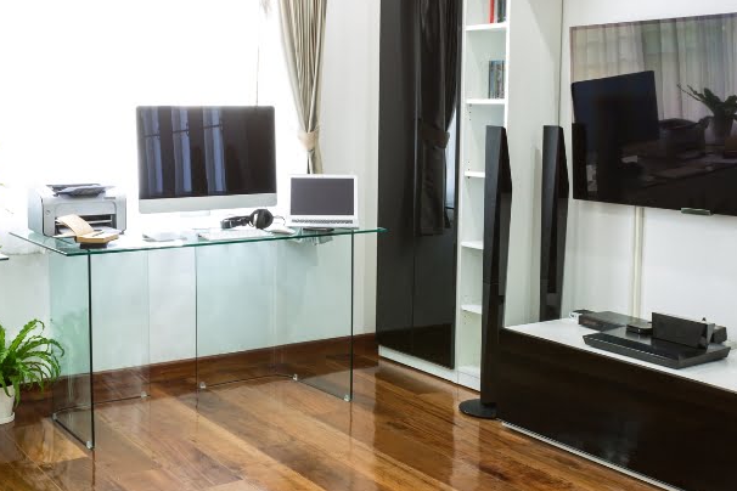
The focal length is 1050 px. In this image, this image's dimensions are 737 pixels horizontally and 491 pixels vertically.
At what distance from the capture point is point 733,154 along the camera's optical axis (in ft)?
12.2

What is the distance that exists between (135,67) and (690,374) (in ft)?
8.71

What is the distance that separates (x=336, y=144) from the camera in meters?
5.23

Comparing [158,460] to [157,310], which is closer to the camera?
[158,460]

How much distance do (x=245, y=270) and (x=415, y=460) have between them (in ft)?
4.22

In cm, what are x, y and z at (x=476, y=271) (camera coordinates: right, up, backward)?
(49, -12, -484)

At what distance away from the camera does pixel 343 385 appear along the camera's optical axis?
15.5 ft

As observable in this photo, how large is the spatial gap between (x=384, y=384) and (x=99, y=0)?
2.14 meters

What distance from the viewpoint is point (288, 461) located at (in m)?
3.82

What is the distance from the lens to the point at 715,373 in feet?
11.6

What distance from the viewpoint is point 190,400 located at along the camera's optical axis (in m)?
4.59

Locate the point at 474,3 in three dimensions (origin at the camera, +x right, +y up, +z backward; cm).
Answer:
(47, 107, -464)

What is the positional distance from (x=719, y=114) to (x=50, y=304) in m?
2.78

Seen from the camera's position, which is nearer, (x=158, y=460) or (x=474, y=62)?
(x=158, y=460)

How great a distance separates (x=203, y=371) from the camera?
479 cm

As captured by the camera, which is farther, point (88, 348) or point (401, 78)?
point (401, 78)

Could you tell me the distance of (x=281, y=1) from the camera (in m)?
4.87

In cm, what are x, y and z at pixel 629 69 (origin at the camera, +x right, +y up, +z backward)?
(99, 67, -403)

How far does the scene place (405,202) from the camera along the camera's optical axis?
16.4 feet

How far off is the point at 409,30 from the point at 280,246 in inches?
46.9

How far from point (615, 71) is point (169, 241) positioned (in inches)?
72.8
